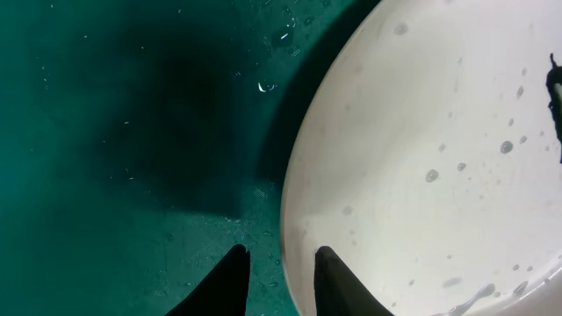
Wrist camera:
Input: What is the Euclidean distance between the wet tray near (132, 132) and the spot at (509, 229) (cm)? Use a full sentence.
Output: The distance separating the wet tray near (132, 132) and the spot at (509, 229) is roughly 17 centimetres.
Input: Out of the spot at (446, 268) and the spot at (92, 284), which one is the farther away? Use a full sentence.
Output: Between the spot at (446, 268) and the spot at (92, 284), the one lying at greater depth is the spot at (446, 268).
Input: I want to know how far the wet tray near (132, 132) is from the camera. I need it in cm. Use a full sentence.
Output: The camera is separated from the wet tray near (132, 132) by 9 centimetres.
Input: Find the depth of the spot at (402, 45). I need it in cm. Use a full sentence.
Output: In this image, the depth of the spot at (402, 45) is roughly 10 centimetres.
